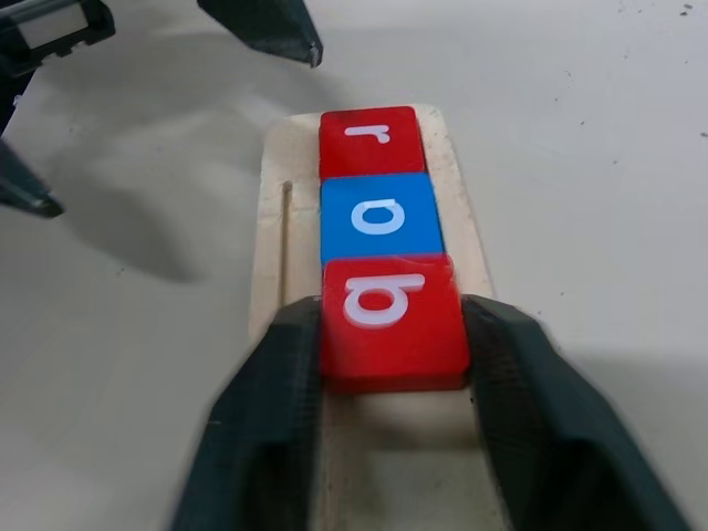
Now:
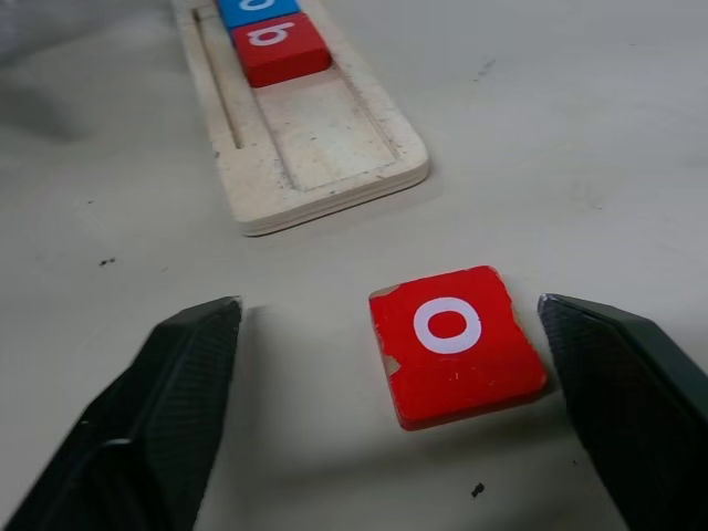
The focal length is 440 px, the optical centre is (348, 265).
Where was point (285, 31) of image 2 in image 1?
[403, 310]
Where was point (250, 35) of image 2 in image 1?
[345, 300]
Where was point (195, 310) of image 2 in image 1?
on the gripper
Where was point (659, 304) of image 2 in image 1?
out of view
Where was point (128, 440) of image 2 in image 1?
on the gripper
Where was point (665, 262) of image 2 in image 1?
out of view
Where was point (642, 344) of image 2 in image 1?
on the gripper
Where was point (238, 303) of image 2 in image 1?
on the gripper
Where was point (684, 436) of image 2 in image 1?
on the gripper
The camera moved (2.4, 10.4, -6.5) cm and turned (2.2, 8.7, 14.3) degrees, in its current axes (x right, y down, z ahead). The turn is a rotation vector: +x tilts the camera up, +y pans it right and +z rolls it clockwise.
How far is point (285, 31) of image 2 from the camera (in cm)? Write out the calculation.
In image 1: (403, 310)
Lens distortion: small
Without the rotation = (403, 310) rotated by (-2.2, -8.7, -14.3) degrees = (348, 320)
Shift in y = 320 − 31 = 289 px
Pixels from centre = 320 − 265 = 55 px
Depth = (focal length × move down − pixels from centre × move ahead) ÷ shift = (440 × 10.4 − 55 × (-6.5)) ÷ 289 = (4576 − (-357.5)) ÷ 289 = 4933.5 ÷ 289 = 17.1 cm
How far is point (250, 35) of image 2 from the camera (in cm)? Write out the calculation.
In image 1: (345, 300)
Lens distortion: small
Without the rotation = (345, 300) rotated by (-2.2, -8.7, -14.3) degrees = (289, 325)
Shift in y = 325 − 35 = 290 px
Pixels from centre = 325 − 265 = 60 px
Depth = (focal length × move down − pixels from centre × move ahead) ÷ shift = (440 × 10.4 − 60 × (-6.5)) ÷ 290 = (4576 − (-390)) ÷ 290 = 4966 ÷ 290 = 17.1 cm
